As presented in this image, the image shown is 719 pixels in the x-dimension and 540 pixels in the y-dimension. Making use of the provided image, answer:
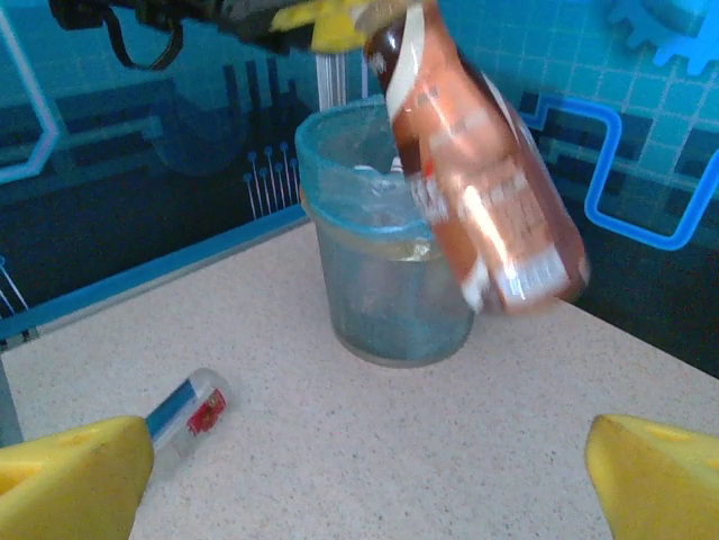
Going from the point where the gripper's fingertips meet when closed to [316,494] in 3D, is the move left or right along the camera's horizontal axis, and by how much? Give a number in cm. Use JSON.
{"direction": "left", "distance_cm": 4.8}

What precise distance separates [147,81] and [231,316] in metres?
0.392

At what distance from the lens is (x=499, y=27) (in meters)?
0.605

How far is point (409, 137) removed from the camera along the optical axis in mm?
187

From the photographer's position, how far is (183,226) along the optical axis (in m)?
0.837

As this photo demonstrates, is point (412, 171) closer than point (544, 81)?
Yes

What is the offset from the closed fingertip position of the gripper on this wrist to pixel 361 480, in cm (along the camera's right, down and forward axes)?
(-0.1, 18.5, 37.3)

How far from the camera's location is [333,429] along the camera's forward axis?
51.7cm

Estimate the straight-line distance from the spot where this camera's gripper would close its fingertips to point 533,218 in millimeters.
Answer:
123

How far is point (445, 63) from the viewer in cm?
17.7

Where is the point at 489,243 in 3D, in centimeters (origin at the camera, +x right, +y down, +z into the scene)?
(5.3, -1.3, 18.3)

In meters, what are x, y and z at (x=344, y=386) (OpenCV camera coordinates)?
(-0.022, 0.144, 0.568)

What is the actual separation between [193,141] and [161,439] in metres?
0.525

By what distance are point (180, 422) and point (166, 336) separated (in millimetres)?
206

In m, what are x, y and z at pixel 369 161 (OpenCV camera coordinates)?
(0.011, -0.163, 0.635)

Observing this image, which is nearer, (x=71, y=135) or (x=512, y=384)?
(x=512, y=384)

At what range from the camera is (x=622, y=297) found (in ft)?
2.039

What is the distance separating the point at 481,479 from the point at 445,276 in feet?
0.723

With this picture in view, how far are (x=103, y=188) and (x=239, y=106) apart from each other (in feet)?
0.900

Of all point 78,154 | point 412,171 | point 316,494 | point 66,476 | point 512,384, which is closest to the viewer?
point 66,476

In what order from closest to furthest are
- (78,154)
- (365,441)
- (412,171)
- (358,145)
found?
1. (412,171)
2. (365,441)
3. (358,145)
4. (78,154)

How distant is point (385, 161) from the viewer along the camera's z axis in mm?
640

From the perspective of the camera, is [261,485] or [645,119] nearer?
[261,485]

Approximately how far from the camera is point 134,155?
2.365ft

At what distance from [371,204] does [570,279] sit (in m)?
0.258

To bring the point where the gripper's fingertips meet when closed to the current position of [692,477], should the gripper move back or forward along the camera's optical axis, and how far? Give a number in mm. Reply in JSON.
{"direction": "back", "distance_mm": 28}

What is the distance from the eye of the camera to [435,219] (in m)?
0.198
